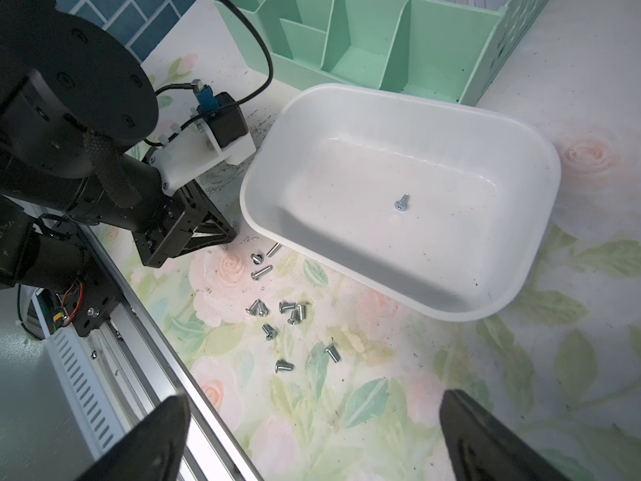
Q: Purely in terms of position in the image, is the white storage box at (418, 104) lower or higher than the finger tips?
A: higher
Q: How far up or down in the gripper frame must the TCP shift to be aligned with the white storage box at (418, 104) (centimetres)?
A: 8.7 up
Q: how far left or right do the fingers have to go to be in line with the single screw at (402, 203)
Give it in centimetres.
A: 9.8 to the right
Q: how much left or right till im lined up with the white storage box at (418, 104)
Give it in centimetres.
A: 9.9 to the right
